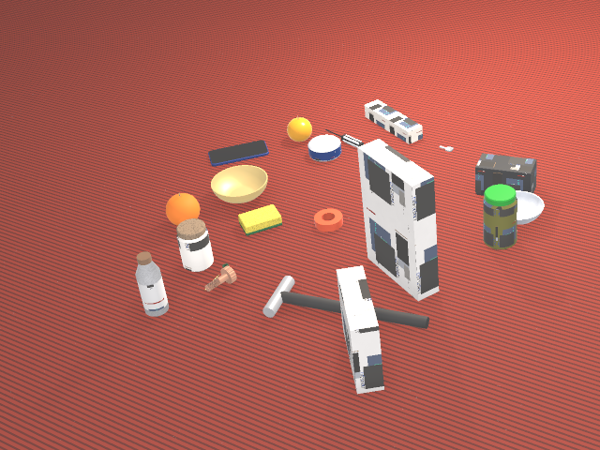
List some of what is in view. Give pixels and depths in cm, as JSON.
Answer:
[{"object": "box", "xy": [399, 217], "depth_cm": 200.2}, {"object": "phone", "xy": [238, 153], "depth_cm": 263.2}]

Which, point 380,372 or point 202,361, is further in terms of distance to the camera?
point 202,361

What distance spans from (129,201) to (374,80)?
2.731ft

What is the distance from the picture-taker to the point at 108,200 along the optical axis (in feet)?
8.31

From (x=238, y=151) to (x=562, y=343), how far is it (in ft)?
3.50

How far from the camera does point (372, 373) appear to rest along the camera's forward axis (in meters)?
1.85

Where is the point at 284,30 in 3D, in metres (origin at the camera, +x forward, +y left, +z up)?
(3.254, 0.050, 0.634)

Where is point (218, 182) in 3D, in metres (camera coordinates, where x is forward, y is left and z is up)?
(2.492, 0.202, 0.106)

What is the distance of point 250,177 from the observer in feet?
8.23

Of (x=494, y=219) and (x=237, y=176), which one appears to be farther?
(x=237, y=176)

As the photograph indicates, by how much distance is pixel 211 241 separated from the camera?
2334 millimetres

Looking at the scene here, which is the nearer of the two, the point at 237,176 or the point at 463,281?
the point at 463,281

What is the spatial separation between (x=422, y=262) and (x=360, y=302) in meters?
0.23

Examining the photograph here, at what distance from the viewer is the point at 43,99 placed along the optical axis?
3041 millimetres

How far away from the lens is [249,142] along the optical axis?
2.69 metres

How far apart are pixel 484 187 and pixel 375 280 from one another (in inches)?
15.56

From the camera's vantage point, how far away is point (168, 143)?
8.964 ft

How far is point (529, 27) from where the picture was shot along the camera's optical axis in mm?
3065
